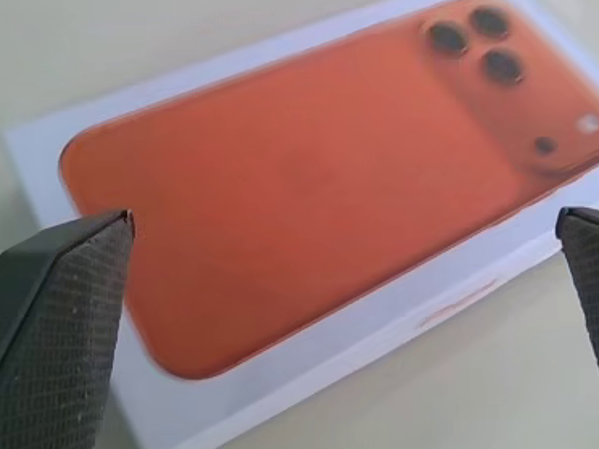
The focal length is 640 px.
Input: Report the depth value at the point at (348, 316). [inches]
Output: Close to 5.9 in.
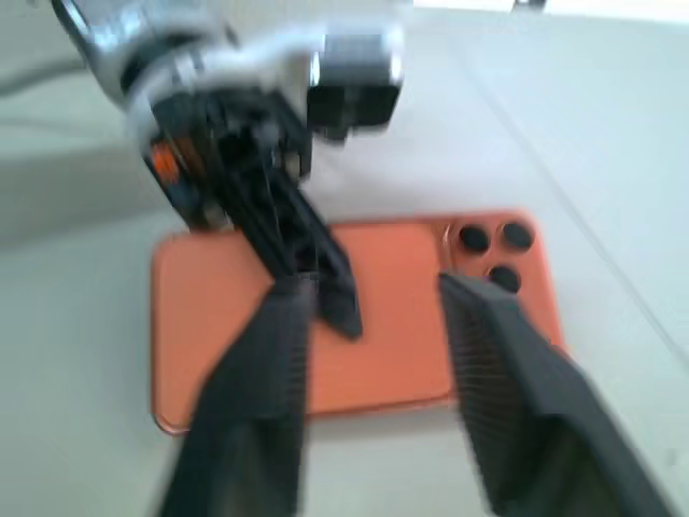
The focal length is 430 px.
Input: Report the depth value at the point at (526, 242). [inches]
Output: Close to 6.8 in.
